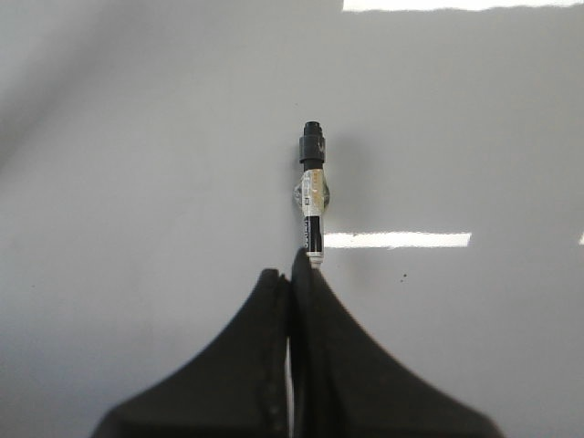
depth from camera for the point at <313, 76>
A rough figure will do. Answer: 40 centimeters
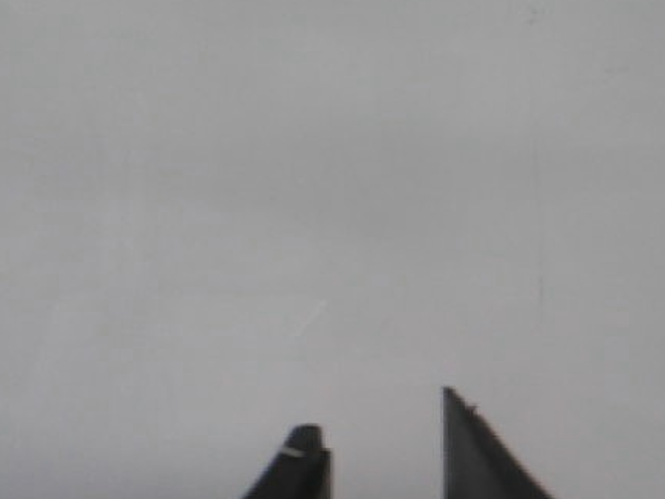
depth from camera for the point at <351, 419>
A rough figure will do. Answer: 37 centimeters
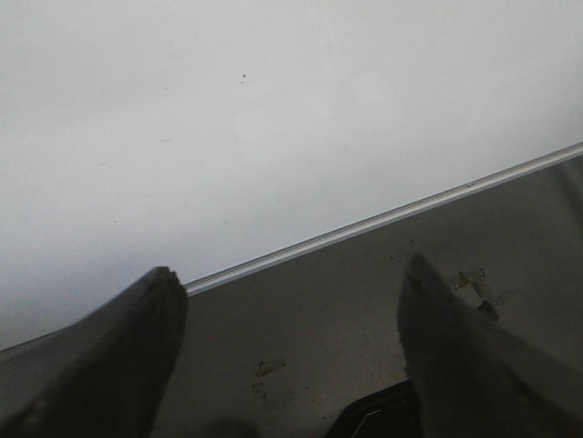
depth from camera for the point at <220, 75>
A rough figure will do. Answer: 31 centimeters
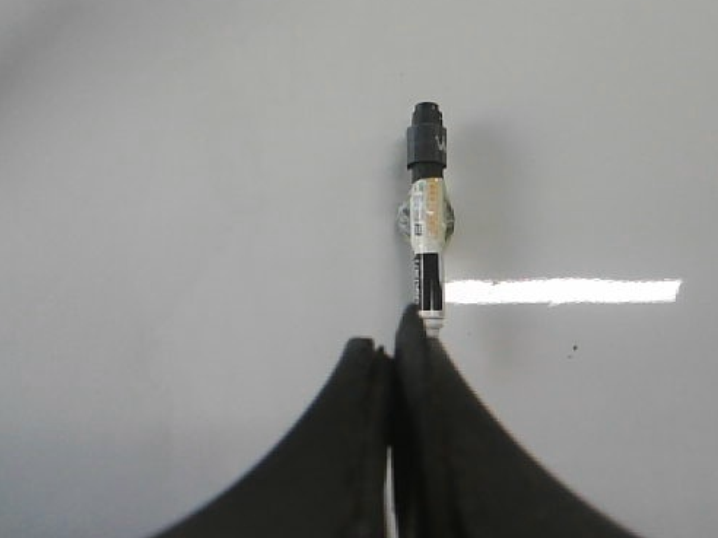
depth from camera for the point at <346, 387>
A rough figure will do. Answer: 11 centimeters
